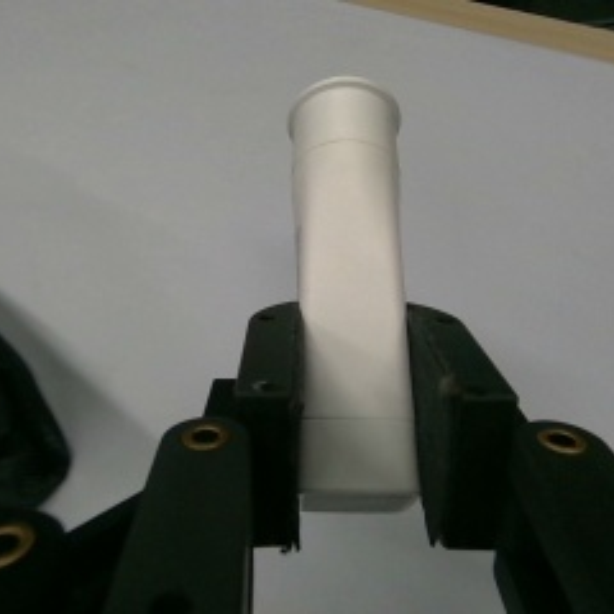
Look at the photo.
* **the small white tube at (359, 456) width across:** 1.9 centimetres
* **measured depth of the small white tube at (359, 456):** 8.8 centimetres
